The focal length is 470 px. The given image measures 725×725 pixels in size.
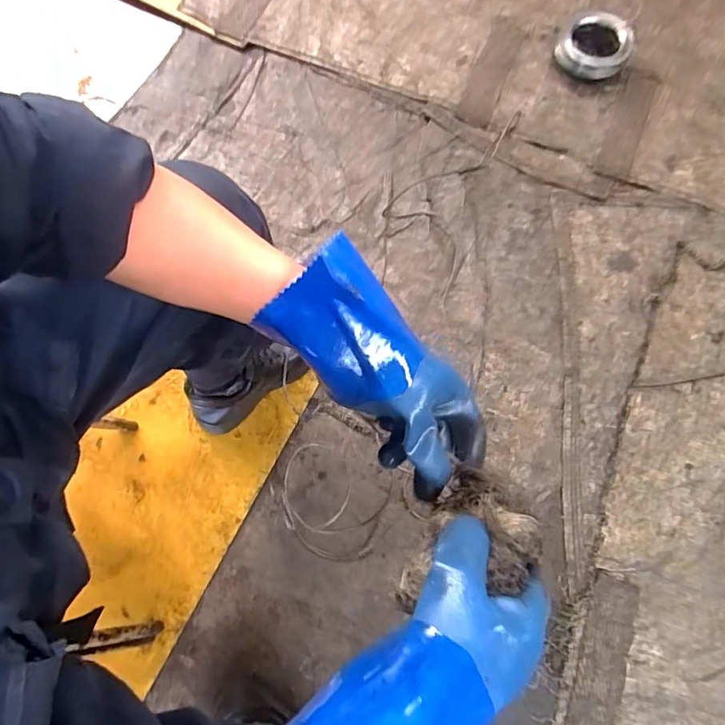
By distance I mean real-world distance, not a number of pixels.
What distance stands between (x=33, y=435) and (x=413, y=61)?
1.034 m

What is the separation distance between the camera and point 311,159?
984 mm

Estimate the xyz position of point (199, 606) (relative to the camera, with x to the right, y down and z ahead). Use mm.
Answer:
(-254, 384, 723)

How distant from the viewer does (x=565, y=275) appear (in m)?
0.900

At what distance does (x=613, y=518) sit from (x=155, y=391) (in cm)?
80.6

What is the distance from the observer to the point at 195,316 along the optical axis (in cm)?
43.1

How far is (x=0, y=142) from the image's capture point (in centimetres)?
24.9

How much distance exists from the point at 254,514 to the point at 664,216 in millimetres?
950

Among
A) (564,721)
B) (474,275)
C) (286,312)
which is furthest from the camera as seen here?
(474,275)

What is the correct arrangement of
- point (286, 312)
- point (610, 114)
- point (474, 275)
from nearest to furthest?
point (286, 312) → point (474, 275) → point (610, 114)

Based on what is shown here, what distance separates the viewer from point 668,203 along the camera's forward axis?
3.103 feet

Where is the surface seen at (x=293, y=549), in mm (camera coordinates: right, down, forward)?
(-111, 308, 755)

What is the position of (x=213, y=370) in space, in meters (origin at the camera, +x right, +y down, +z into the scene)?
(-0.204, 0.014, 0.654)

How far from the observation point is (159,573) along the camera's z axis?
2.404 feet

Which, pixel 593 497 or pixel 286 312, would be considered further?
pixel 593 497

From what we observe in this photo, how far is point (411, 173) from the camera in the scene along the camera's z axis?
38.41 inches

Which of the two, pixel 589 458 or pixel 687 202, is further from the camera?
pixel 687 202

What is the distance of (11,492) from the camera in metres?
0.274

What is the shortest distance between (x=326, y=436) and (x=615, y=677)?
0.576m

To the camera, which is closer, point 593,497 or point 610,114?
point 593,497

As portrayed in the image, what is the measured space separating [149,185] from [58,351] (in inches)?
6.87

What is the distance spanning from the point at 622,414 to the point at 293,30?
104.5 cm

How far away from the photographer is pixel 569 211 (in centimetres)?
94.4
